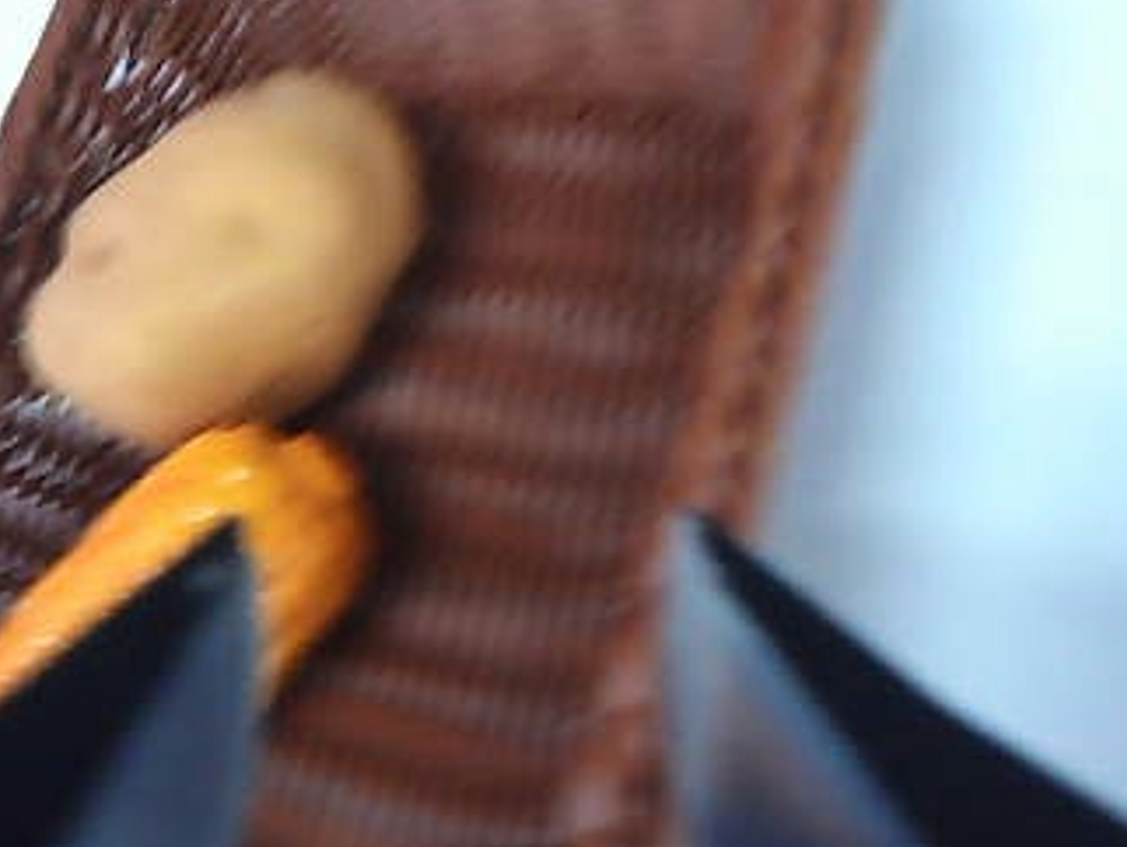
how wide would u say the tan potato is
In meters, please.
0.062
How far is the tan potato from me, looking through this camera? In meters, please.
0.313
